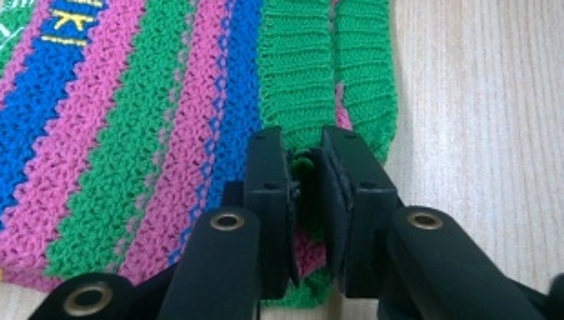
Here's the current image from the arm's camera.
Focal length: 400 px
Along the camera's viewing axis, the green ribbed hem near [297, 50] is 117 mm out.
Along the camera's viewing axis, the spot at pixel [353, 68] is 118 mm out.
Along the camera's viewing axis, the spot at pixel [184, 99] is 112 mm out.
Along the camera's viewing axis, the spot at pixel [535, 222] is 110 mm out.
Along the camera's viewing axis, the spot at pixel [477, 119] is 123 mm out.
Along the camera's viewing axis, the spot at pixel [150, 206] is 101 mm out.
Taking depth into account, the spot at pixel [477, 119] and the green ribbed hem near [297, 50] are 59 mm apart.
